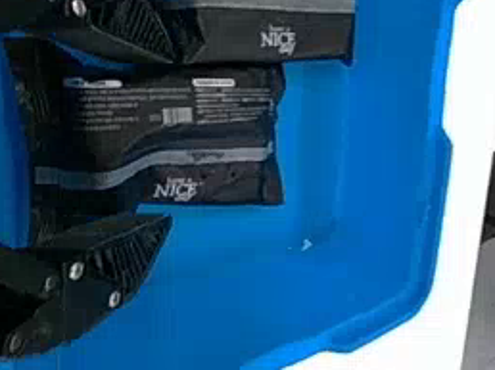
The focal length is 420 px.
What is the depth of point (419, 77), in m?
0.25
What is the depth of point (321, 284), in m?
0.27
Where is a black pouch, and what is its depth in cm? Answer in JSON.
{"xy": [148, 135], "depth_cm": 18.7}
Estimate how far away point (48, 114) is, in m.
0.17
